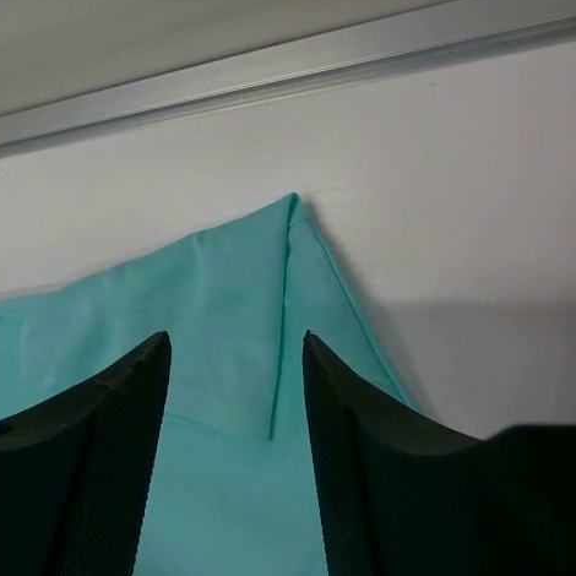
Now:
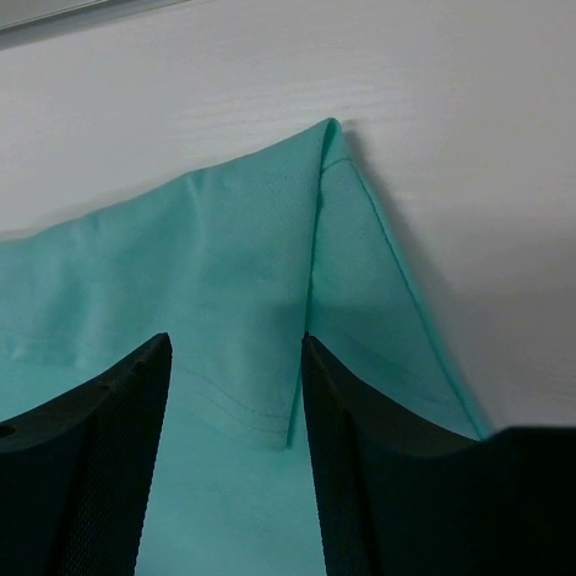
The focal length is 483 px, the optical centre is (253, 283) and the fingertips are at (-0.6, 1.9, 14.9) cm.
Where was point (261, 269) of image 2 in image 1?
[246, 301]
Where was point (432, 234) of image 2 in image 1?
[366, 269]
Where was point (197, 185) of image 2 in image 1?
[200, 241]
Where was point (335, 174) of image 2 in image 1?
[298, 230]
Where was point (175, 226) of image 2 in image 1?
[183, 272]
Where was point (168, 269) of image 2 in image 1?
[176, 304]
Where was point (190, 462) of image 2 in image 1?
[191, 460]
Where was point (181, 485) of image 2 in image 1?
[183, 482]
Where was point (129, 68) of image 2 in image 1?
[143, 162]
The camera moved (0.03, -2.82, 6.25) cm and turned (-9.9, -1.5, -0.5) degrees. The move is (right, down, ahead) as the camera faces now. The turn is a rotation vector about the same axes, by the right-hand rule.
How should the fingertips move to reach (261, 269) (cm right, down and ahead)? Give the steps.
In image 1: (246, 301)
Lens distortion: small
Without the rotation = (246, 301) rotated by (9.9, 1.5, 0.5) degrees = (259, 217)
Shift in y = 217 - 269 = -52 px
Pixels from centre = 217 - 283 = -66 px
Depth = (focal length × move down - pixels from centre × move ahead) / shift = (483 × (-2.82) - (-66) × 6.25) / (-52) = (-1362.06 - (-412.5)) / (-52) = -949.56 / (-52) = 18.3 cm
Right of the camera = (x - centre x) × depth / focal length = (261 - 253) × 18.3 / 483 = 0.3 cm
Down from the camera = (y - centre y) × depth / focal length = (269 - 283) × 18.3 / 483 = -0.5 cm
From the fingertips = (right, down, depth) - fingertips = (0.3, -0.5, 18.3) - (-0.6, 1.9, 14.9) = (0.9, -2.4, 3.4) cm
Between the fingers? no
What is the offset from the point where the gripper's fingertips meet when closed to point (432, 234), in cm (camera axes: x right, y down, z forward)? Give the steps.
In image 1: (366, 269)
Lens distortion: small
Without the rotation = (366, 269) rotated by (9.9, 1.5, 0.5) degrees = (382, 185)
Shift in x = 382 - 432 = -50 px
Pixels from centre = 382 - 253 = 129 px
Depth = (focal length × move right - pixels from centre × move ahead) / shift = (483 × 0.03 - 129 × 6.25) / (-50) = (14.49 - 806.25) / (-50) = -791.76 / (-50) = 15.8 cm
Right of the camera = (x - centre x) × depth / focal length = (432 - 253) × 15.8 / 483 = 5.9 cm
Down from the camera = (y - centre y) × depth / focal length = (234 - 283) × 15.8 / 483 = -1.6 cm
From the fingertips = (right, down, depth) - fingertips = (5.9, -1.6, 15.8) - (-0.6, 1.9, 14.9) = (6.5, -3.5, 0.9) cm
Between the fingers? no
